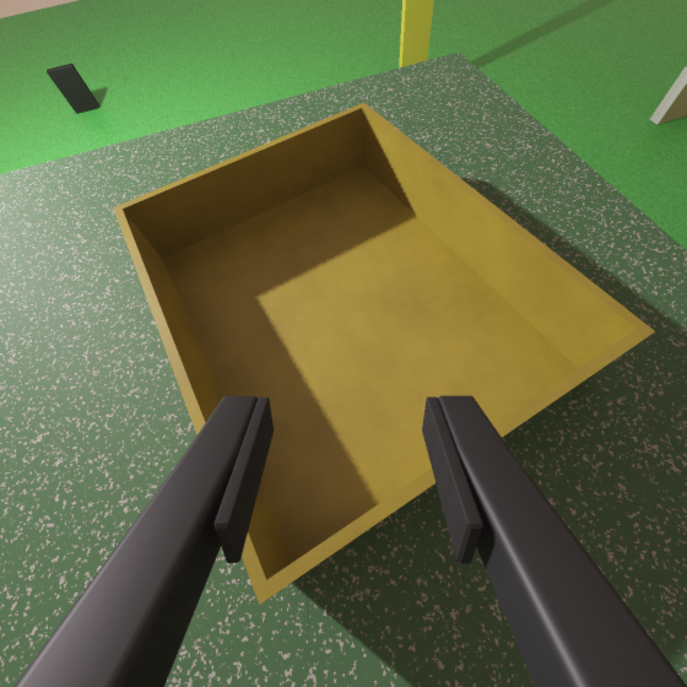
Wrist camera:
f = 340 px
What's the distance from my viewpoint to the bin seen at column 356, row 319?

26.9 centimetres

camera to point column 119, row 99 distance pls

206.9 centimetres

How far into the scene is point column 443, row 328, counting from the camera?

25.9 centimetres

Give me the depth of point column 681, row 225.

125.8 centimetres

